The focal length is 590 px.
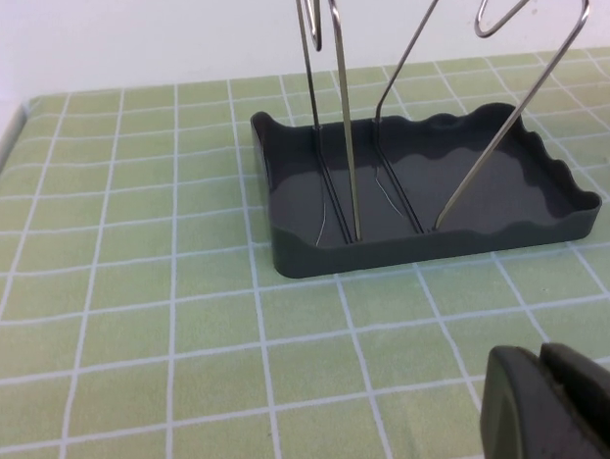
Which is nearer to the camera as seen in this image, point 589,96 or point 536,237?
point 536,237

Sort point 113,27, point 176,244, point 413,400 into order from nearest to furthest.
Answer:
point 413,400 < point 176,244 < point 113,27

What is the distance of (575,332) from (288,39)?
0.396 metres

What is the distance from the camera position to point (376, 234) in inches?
16.06

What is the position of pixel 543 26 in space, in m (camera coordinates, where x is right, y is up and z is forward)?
(0.243, 0.206, 0.614)

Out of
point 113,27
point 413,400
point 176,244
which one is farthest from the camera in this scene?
point 113,27

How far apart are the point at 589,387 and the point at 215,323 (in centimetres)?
27.4

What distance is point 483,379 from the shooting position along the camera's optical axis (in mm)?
308

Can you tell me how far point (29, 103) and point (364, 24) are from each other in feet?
1.115

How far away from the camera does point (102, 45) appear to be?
0.571 m

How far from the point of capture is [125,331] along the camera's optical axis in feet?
1.133

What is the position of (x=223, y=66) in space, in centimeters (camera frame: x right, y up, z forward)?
(-8.2, 16.4, 60.0)

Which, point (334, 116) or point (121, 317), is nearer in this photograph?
point (121, 317)

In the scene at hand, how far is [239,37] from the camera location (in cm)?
58.4

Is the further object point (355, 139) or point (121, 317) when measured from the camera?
point (355, 139)

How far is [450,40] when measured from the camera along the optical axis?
1.995ft

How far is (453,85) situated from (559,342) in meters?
0.332

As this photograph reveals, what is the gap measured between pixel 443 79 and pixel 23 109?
16.39 inches

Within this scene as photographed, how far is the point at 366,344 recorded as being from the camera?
32.9 cm

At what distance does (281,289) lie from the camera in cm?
36.7

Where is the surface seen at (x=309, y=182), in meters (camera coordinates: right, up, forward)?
(0.004, 0.036, 0.462)

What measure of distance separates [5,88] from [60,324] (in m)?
0.338

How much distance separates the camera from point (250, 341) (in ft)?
1.098
